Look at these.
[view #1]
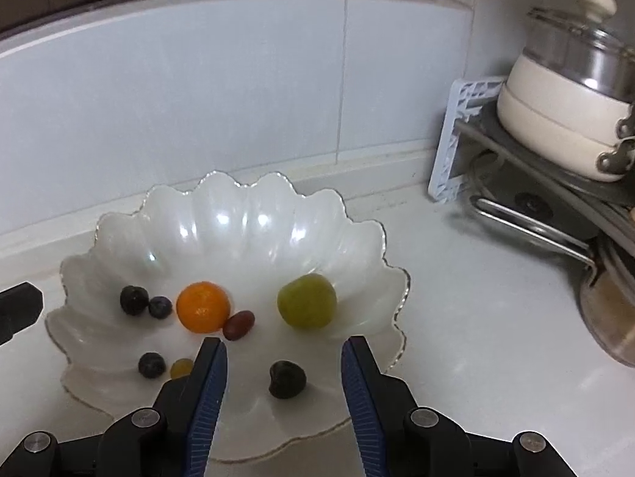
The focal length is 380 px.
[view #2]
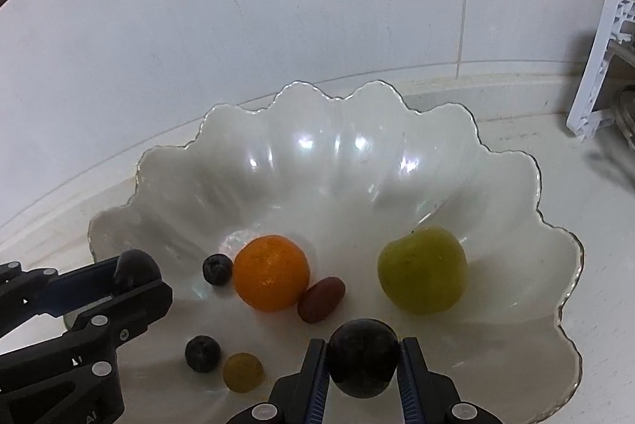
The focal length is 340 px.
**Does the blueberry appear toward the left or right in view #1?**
left

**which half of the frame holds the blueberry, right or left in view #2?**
left

